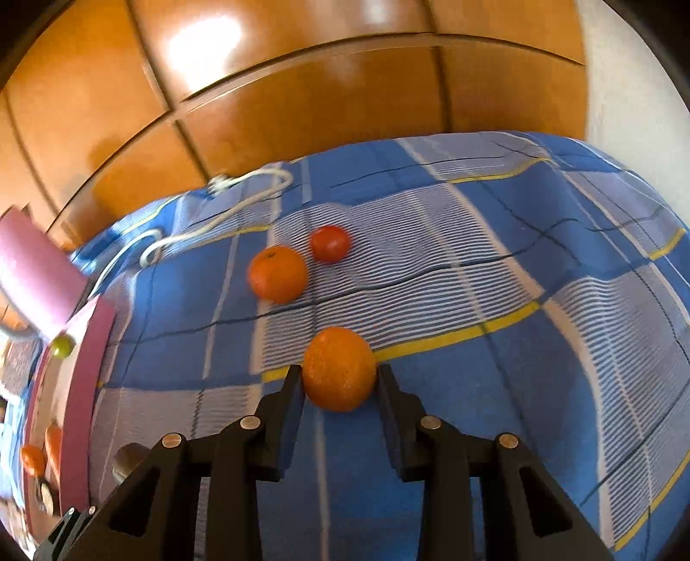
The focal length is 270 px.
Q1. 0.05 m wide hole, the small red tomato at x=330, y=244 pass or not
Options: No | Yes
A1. Yes

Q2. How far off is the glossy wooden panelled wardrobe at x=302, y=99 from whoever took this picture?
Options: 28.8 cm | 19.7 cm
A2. 28.8 cm

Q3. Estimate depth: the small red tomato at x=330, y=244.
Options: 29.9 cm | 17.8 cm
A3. 17.8 cm

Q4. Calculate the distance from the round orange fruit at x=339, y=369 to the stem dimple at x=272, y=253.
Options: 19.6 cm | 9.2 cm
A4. 9.2 cm

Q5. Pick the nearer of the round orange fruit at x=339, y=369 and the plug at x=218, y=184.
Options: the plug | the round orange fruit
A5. the round orange fruit

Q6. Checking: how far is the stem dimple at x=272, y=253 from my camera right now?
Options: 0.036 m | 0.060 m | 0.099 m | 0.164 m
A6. 0.164 m

